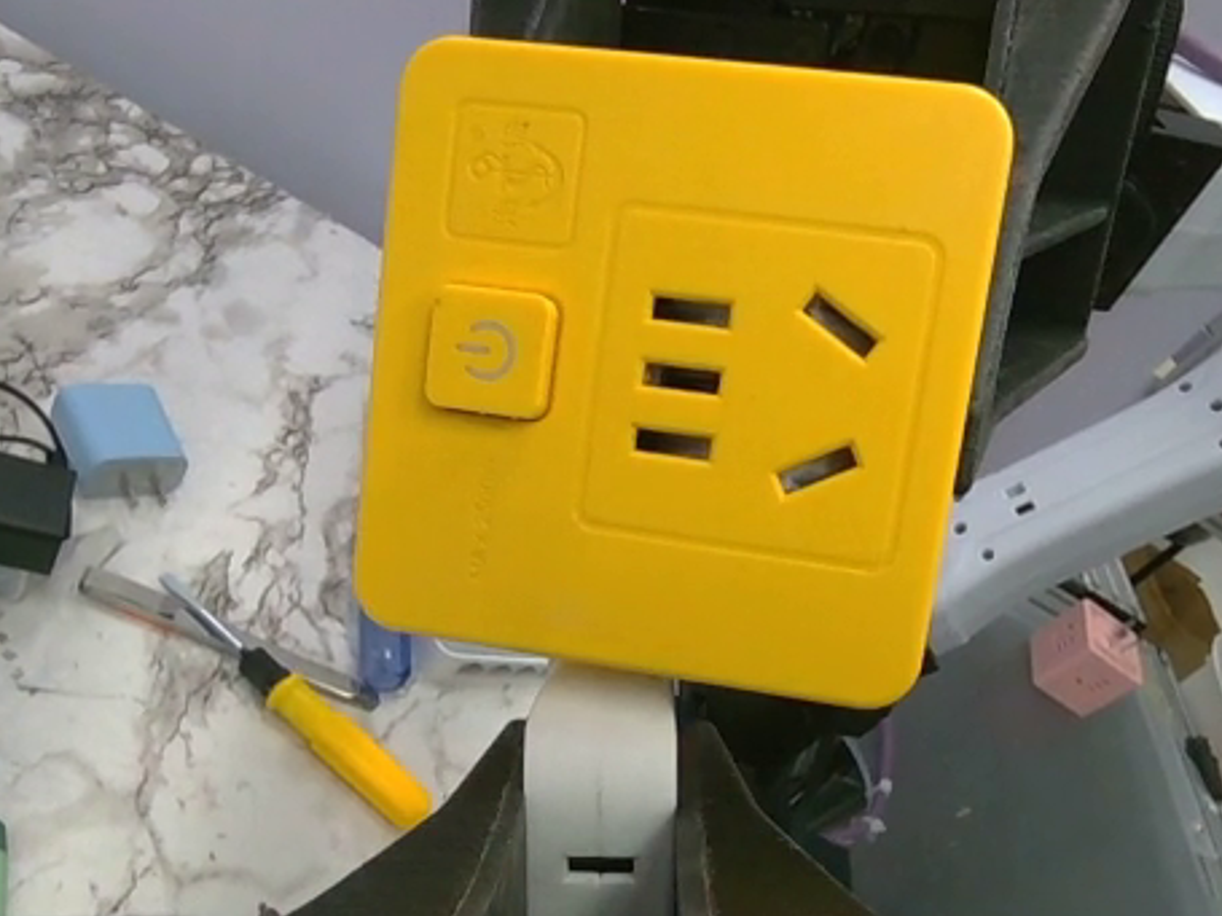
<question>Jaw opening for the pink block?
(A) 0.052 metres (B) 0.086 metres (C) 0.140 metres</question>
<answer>B</answer>
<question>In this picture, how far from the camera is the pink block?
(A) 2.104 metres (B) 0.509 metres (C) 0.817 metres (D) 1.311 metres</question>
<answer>C</answer>
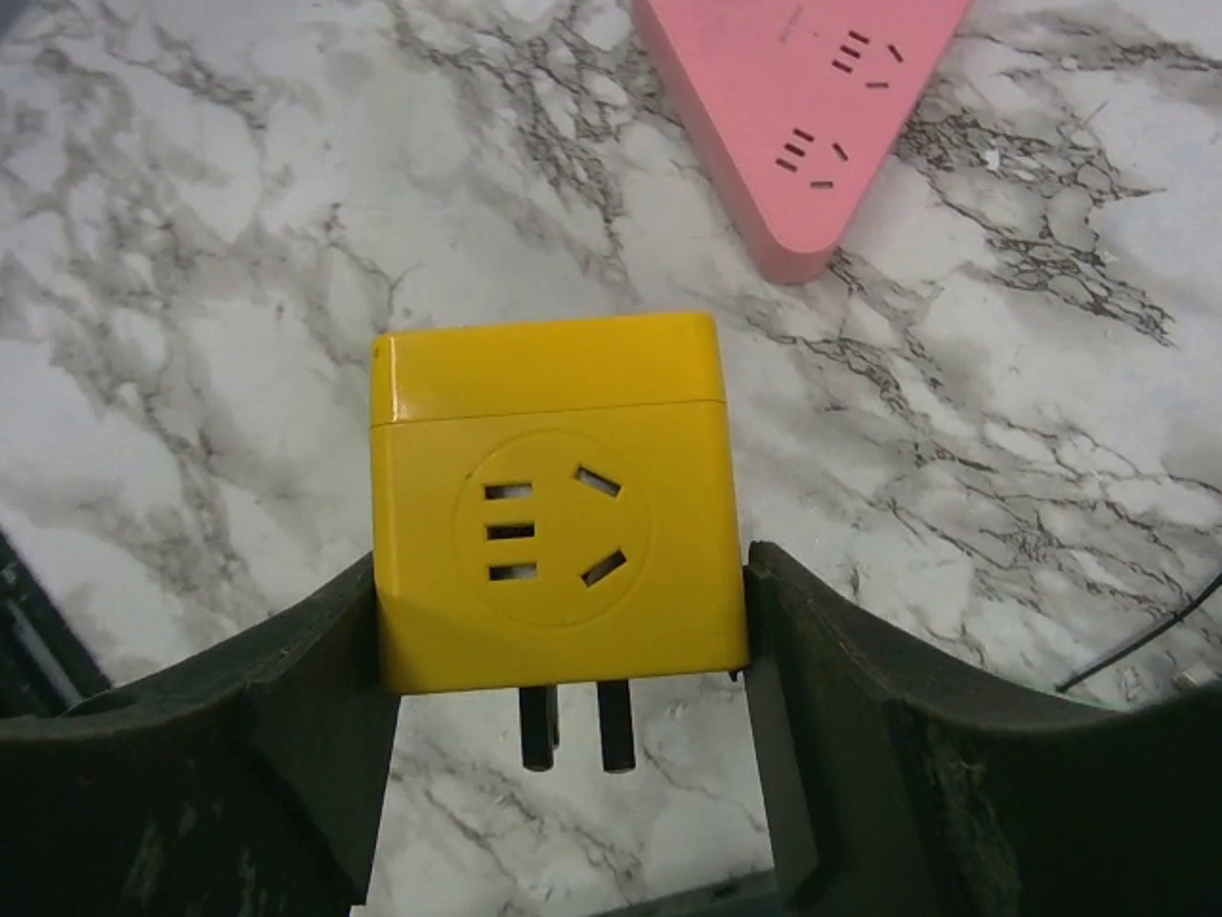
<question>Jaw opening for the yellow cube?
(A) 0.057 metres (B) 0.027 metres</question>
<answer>A</answer>
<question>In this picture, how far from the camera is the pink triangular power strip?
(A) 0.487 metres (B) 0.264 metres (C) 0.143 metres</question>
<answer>B</answer>
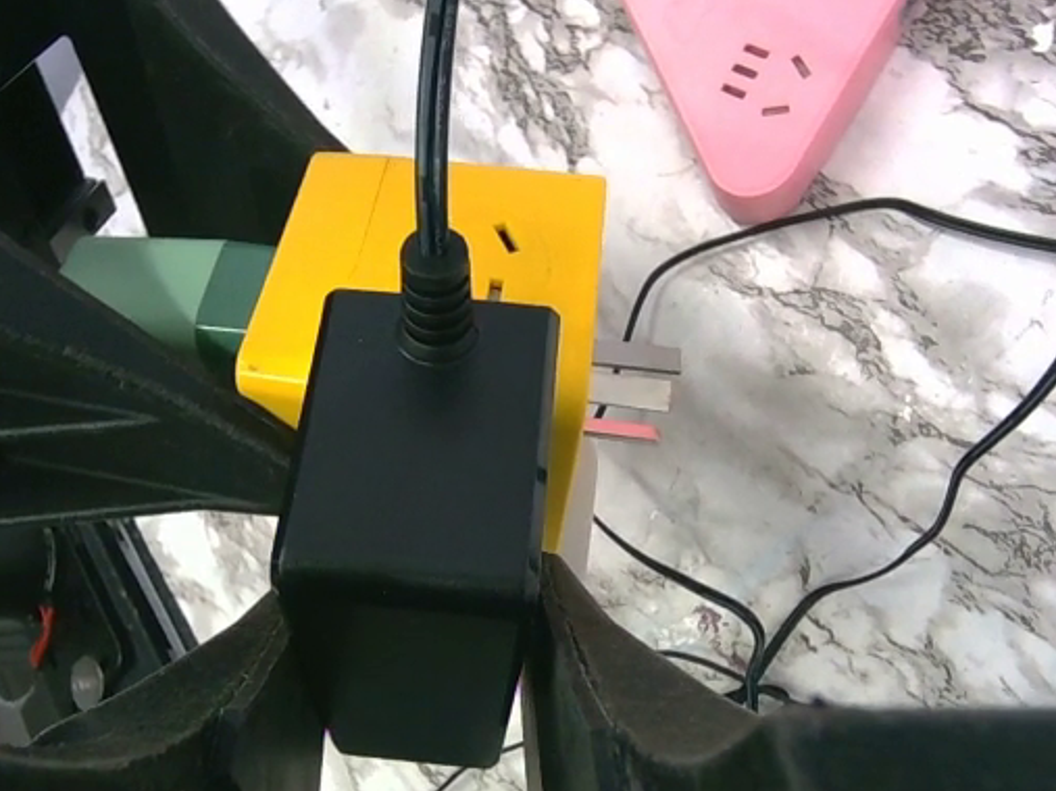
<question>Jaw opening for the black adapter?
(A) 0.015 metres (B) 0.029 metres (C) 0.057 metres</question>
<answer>B</answer>
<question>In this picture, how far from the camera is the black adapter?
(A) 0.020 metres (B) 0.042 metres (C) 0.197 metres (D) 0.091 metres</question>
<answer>D</answer>
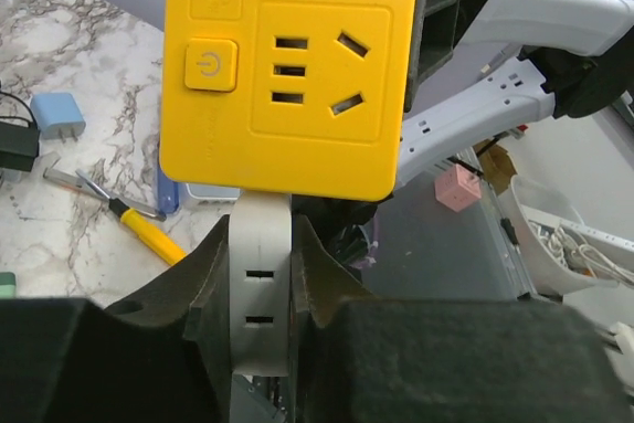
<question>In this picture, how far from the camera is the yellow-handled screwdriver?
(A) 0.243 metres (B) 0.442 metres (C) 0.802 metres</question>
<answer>B</answer>
